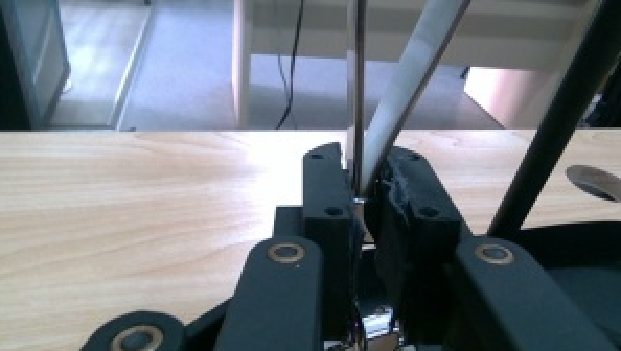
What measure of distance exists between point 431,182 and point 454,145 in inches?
11.24

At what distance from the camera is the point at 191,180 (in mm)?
288

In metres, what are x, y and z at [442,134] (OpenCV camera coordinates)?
(0.109, -0.034, 0.373)

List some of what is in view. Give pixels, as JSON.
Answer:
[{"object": "pale strap", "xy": [417, 42]}]

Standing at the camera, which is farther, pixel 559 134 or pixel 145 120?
pixel 145 120

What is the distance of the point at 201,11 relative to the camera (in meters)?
2.834

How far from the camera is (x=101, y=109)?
5.469 ft

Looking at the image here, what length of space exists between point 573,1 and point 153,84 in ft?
5.254

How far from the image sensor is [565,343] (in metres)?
0.054

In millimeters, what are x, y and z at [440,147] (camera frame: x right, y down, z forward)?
(102, -22, 355)

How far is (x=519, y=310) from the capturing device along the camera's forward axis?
60 millimetres

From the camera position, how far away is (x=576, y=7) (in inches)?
59.98

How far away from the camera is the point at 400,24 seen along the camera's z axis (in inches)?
56.99

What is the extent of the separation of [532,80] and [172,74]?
4.975 ft

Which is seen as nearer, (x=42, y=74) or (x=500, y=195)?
(x=500, y=195)

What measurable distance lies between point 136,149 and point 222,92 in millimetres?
1659

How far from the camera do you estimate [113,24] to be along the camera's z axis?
2.461 meters

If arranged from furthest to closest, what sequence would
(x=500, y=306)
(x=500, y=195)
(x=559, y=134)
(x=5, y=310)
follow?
(x=500, y=195)
(x=5, y=310)
(x=559, y=134)
(x=500, y=306)
